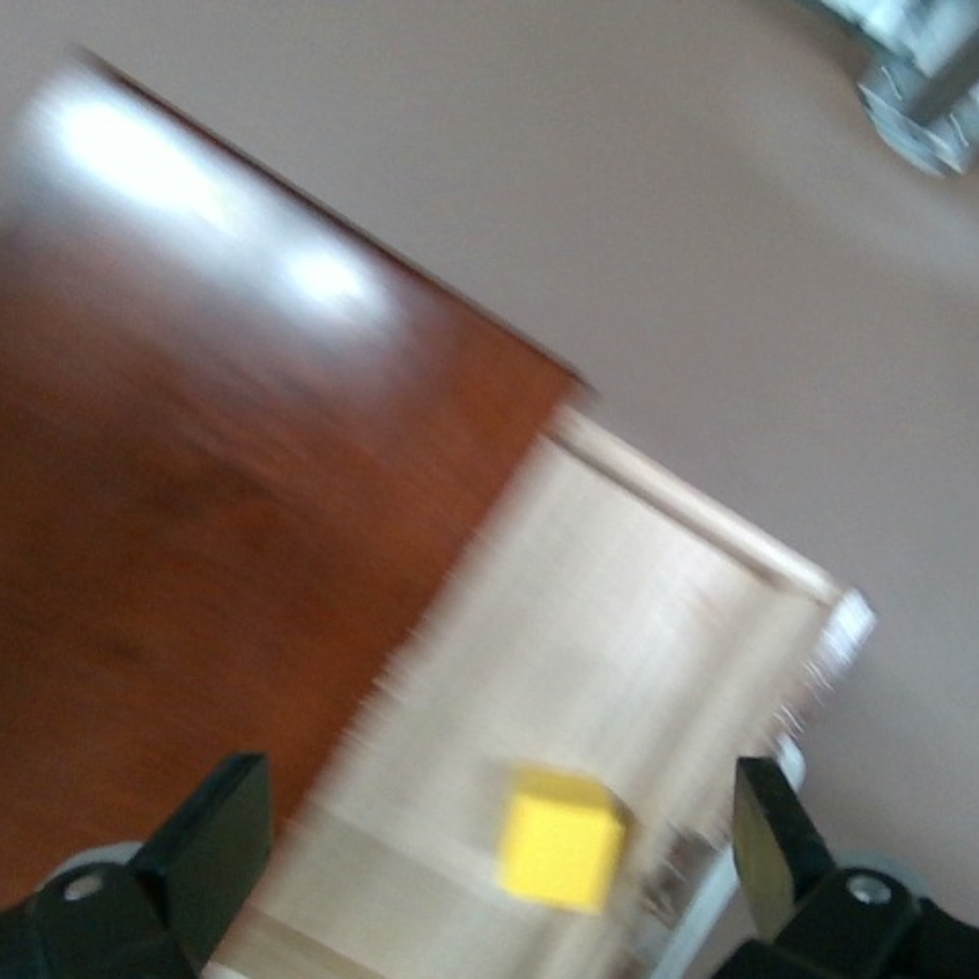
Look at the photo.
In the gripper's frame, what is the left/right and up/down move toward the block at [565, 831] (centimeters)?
right by 2, down by 13
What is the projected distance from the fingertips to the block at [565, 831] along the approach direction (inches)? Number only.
9
